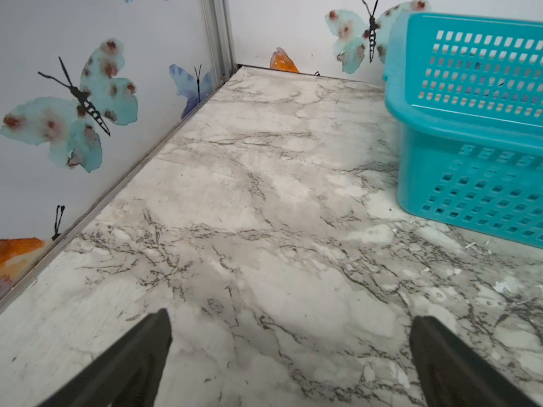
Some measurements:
Q: How far does the hand have to reach forward to get level with the teal plastic basket at pixel 522,103?
A: 266 millimetres in the pointing direction.
Q: Which way is the teal plastic basket at pixel 522,103 from the gripper, left or right?
A: Right!
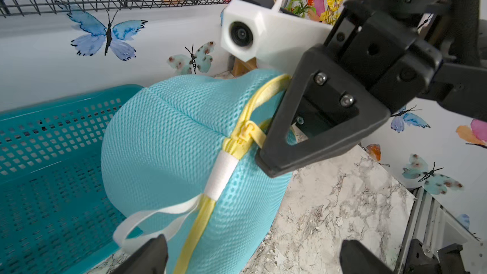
Q: How far does the hand have to reach forward to get level with the rigid teal plastic basket at pixel 47,217?
A: 166 millimetres in the pointing direction.
Q: Which way is the rigid teal plastic basket at pixel 47,217 from the gripper, left or right?
A: Left!
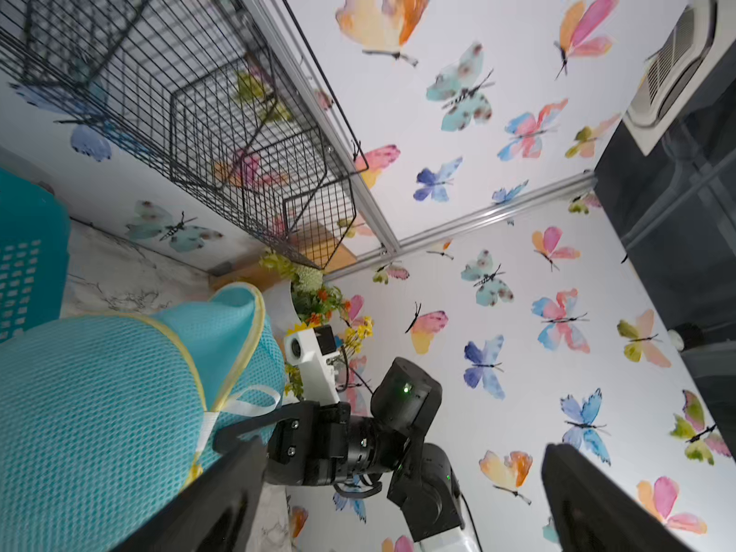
Q: How far does the hand have to reach forward to get level with the laundry bag at pixel 90,405?
A: 67 millimetres in the pointing direction.
Q: Which way is the laundry bag at pixel 90,405 from the gripper, left or right?
A: Left!
